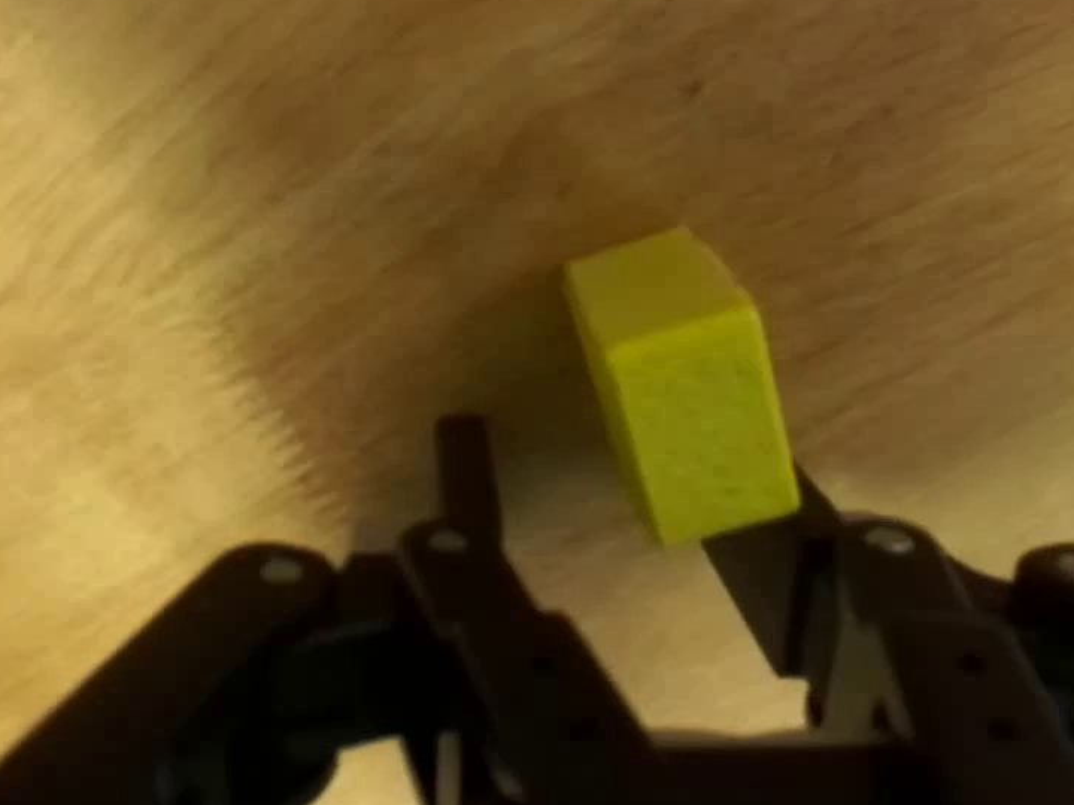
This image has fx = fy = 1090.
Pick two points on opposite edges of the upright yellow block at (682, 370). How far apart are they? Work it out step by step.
Actual size ~ 4.1 cm
Opposite edges: (641, 240), (734, 531)
Size in pixels = sqrt((734 - 641)**2 + (531 - 240)**2) = 305 px
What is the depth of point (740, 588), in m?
0.159
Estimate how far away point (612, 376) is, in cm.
12.6
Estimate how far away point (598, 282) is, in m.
0.143
